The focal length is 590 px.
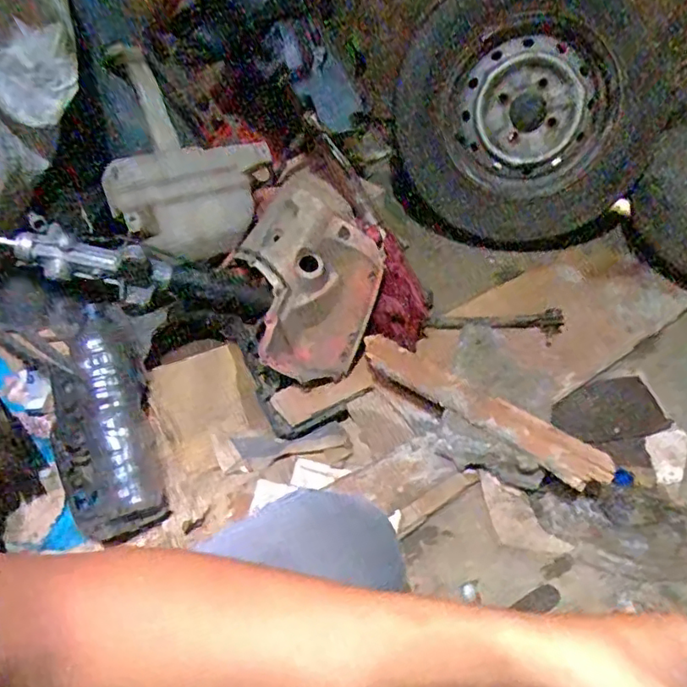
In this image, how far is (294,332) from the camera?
3.282 feet

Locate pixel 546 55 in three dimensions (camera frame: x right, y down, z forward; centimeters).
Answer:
(39.9, -56.7, 116.6)

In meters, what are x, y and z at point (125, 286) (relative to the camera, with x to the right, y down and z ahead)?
(-0.354, -0.093, 0.962)

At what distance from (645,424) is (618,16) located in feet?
2.555

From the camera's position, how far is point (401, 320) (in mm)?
1026

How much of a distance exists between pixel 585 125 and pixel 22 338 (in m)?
1.150

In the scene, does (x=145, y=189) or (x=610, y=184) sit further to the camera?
(x=610, y=184)

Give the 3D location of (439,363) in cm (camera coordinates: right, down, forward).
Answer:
(15.9, 3.3, 98.0)

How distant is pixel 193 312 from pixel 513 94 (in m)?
0.777

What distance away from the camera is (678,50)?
3.923 feet

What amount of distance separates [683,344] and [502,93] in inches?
23.88

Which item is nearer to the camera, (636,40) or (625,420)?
(625,420)

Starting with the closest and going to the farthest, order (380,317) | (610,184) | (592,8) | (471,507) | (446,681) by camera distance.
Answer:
(446,681), (471,507), (380,317), (592,8), (610,184)

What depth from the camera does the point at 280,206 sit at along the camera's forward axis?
992 millimetres

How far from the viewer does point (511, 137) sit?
1256 mm

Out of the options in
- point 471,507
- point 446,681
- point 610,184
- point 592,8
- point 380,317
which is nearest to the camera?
point 446,681

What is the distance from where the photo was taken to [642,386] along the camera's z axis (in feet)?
3.504

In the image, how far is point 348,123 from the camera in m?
1.093

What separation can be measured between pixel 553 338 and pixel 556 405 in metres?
0.171

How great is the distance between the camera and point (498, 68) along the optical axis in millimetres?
1172

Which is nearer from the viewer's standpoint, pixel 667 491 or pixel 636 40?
pixel 667 491

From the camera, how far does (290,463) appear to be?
93.2cm

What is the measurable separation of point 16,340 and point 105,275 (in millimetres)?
181
